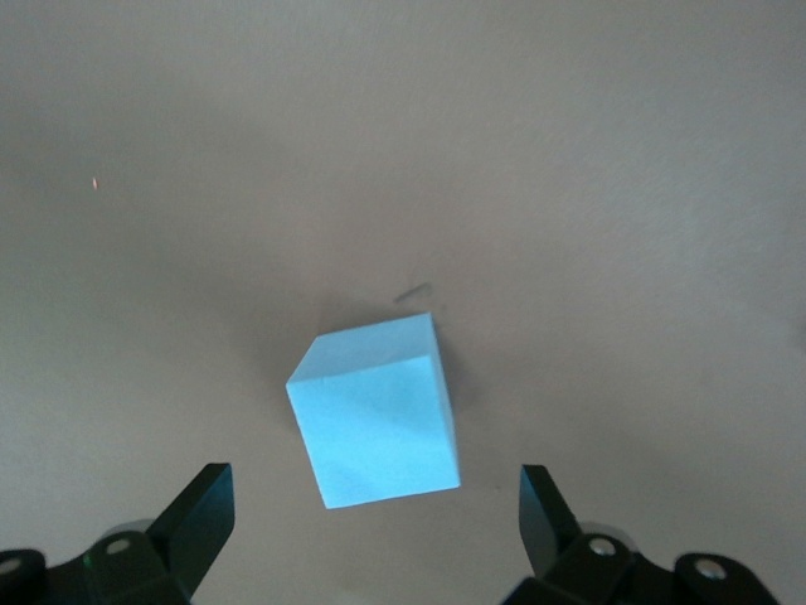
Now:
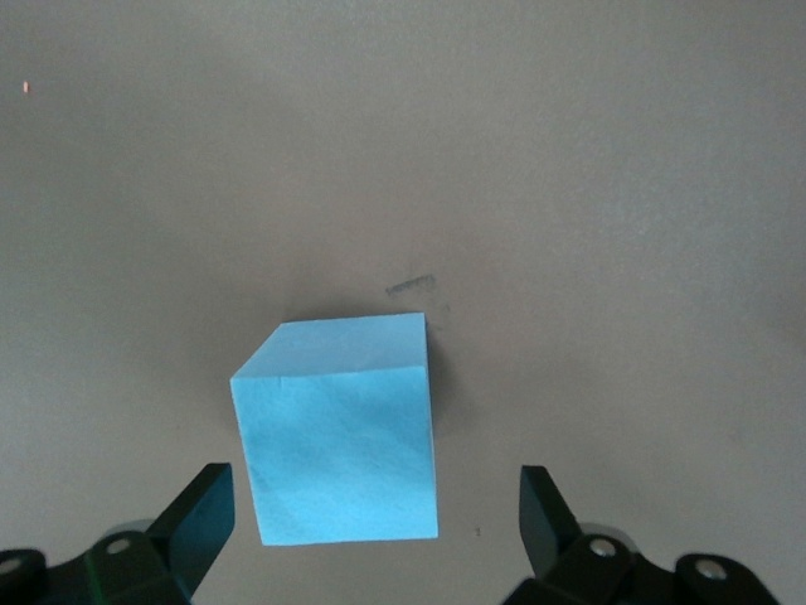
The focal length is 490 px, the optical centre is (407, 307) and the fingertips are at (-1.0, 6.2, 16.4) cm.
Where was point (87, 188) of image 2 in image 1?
[149, 251]
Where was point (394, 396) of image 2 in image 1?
[409, 382]
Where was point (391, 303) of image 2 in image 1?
[400, 309]
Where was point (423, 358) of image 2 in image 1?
[431, 350]
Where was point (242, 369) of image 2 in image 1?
[293, 376]
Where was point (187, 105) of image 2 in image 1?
[215, 174]
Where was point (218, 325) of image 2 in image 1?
[268, 343]
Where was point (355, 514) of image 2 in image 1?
[394, 476]
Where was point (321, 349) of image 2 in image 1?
[351, 353]
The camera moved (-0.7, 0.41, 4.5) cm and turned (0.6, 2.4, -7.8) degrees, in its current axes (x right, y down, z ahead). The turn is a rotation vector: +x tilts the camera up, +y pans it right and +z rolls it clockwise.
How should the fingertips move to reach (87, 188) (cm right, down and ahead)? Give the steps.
Match in image 1: (149, 251)
Lens distortion: small
Corrected for the turn = (149, 251) rotated by (-0.6, -2.4, 7.8) degrees = (133, 218)
Shift in x = 133 − 87 = 46 px
Pixels from centre = 133 − 407 = -274 px
Depth = (focal length × move right − pixels from centre × move ahead) / shift = (490 × (-0.7) − (-274) × 4.5) / 46 = (-343 − (-1233)) / 46 = 890 / 46 = 19.3 cm
Right of the camera = (x − centre x) × depth / focal length = (87 − 407) × 19.3 / 490 = -12.6 cm
Down from the camera = (y − centre y) × depth / focal length = (188 − 307) × 19.3 / 490 = -4.7 cm
From the fingertips = (right, down, depth) − fingertips = (-12.6, -4.7, 19.3) − (-1.0, 6.2, 16.4) = (-11.6, -10.9, 2.9) cm
Would the fingertips close on that exact spot? no
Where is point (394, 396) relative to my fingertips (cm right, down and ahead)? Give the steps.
Match in image 1: (409, 382)
Lens distortion: small
Corrected for the turn = (409, 382) rotated by (-0.6, -2.4, 7.8) degrees = (378, 386)
Shift in x = 378 − 394 = -16 px
Pixels from centre = 378 − 407 = -29 px
Depth = (focal length × move right − pixels from centre × move ahead) / shift = (490 × (-0.7) − (-29) × 4.5) / (-16) = (-343 − (-130.5)) / (-16) = -212.5 / (-16) = 13.3 cm
Right of the camera = (x − centre x) × depth / focal length = (394 − 407) × 13.3 / 490 = -0.4 cm
Down from the camera = (y − centre y) × depth / focal length = (396 − 307) × 13.3 / 490 = 2.4 cm
From the fingertips = (right, down, depth) − fingertips = (-0.4, 2.4, 13.3) − (-1.0, 6.2, 16.4) = (0.6, -3.8, -3.1) cm
Would the fingertips close on that exact spot? no
